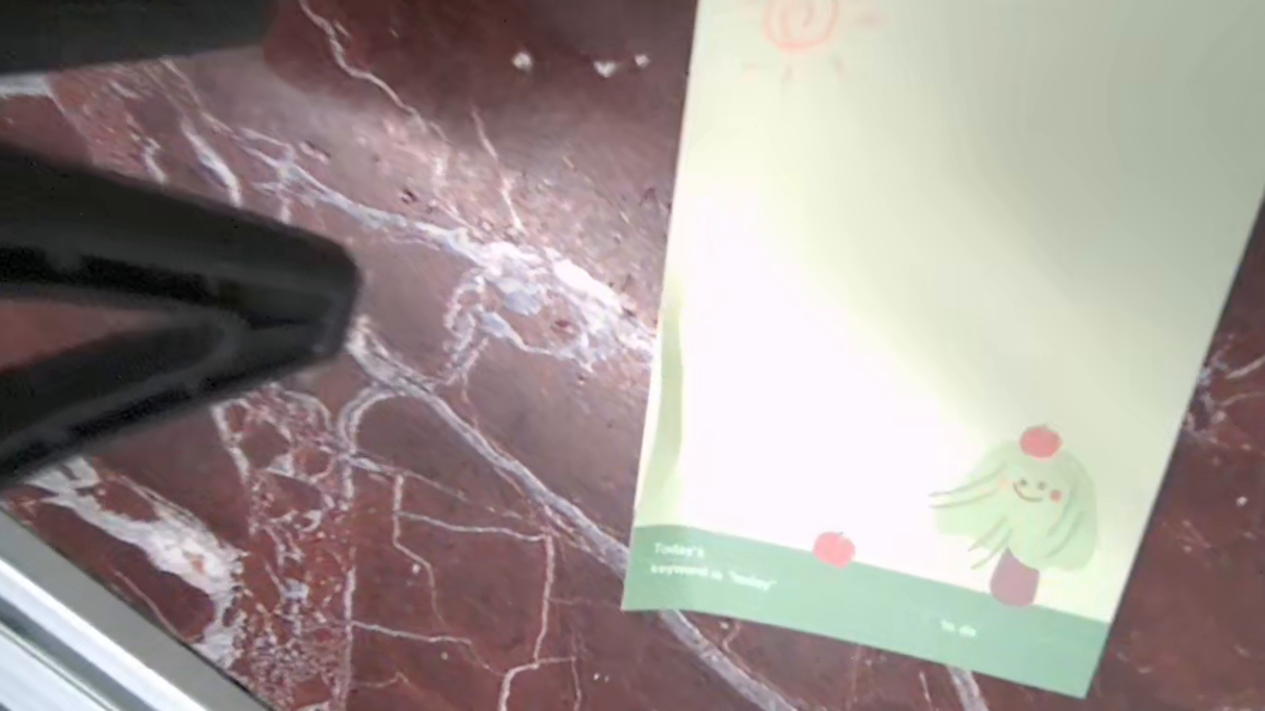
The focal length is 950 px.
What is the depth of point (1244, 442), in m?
0.177
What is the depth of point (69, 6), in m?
0.144
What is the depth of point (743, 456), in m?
0.177
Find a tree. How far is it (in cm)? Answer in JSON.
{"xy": [1024, 513], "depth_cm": 17.3}
